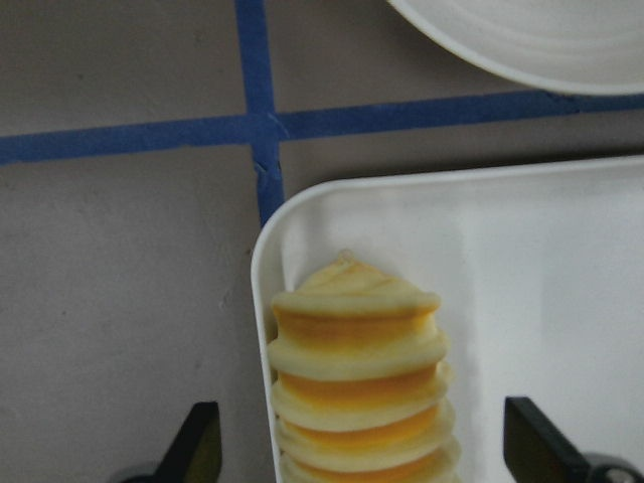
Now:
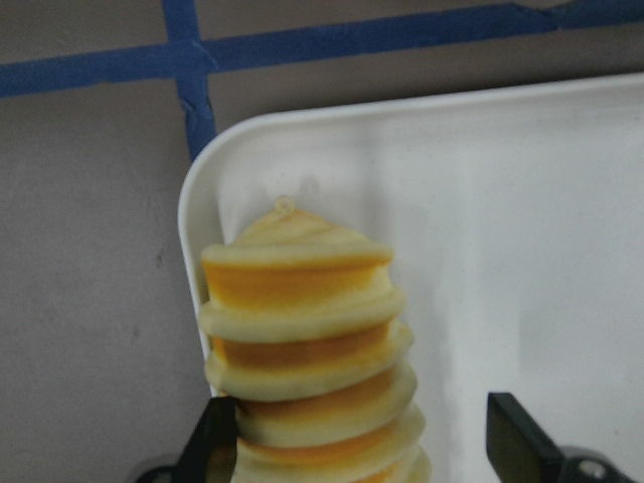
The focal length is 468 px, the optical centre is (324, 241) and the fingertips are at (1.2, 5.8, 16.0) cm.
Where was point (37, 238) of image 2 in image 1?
[114, 281]
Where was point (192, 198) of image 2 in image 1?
[264, 251]
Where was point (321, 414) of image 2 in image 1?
[379, 442]
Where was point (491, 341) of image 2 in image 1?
[515, 375]
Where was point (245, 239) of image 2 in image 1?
[314, 289]
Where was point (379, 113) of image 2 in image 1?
[432, 182]
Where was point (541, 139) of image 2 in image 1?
[563, 203]
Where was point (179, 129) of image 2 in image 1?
[251, 188]
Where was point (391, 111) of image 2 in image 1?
[443, 181]
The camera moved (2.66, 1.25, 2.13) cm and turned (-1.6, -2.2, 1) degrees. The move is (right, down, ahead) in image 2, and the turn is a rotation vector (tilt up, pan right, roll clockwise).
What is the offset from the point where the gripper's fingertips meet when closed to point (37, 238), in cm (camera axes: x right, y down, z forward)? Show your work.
In image 1: (114, 281)
Lens distortion: small
Without the rotation = (114, 281) rotated by (1.6, 2.2, -1) degrees = (136, 271)
Shift in x = 136 - 37 = 99 px
Pixels from centre = 136 - 324 = -188 px
Depth = (focal length * move right - pixels from centre * move ahead) / shift = (468 * 2.66 - (-188) * 2.13) / 99 = (1244.88 - (-400.44)) / 99 = 1645.32 / 99 = 16.6 cm
Right of the camera = (x - centre x) * depth / focal length = (37 - 324) * 16.6 / 468 = -10.2 cm
Down from the camera = (y - centre y) * depth / focal length = (238 - 241) * 16.6 / 468 = -0.1 cm
From the fingertips = (right, down, depth) - fingertips = (-10.2, -0.1, 16.6) - (1.2, 5.8, 16.0) = (-11.4, -5.9, 0.6) cm
Would the fingertips close on that exact spot? no
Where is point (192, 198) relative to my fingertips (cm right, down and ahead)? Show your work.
In image 1: (264, 251)
Lens distortion: small
Without the rotation = (264, 251) rotated by (1.6, 2.2, -1) degrees = (282, 239)
Shift in x = 282 - 192 = 90 px
Pixels from centre = 282 - 324 = -42 px
Depth = (focal length * move right - pixels from centre * move ahead) / shift = (468 * 2.66 - (-42) * 2.13) / 90 = (1244.88 - (-89.46)) / 90 = 1334.34 / 90 = 14.8 cm
Right of the camera = (x - centre x) * depth / focal length = (192 - 324) * 14.8 / 468 = -4.2 cm
Down from the camera = (y - centre y) * depth / focal length = (198 - 241) * 14.8 / 468 = -1.4 cm
From the fingertips = (right, down, depth) - fingertips = (-4.2, -1.4, 14.8) - (1.2, 5.8, 16.0) = (-5.4, -7.2, -1.2) cm
Would the fingertips close on that exact spot? no
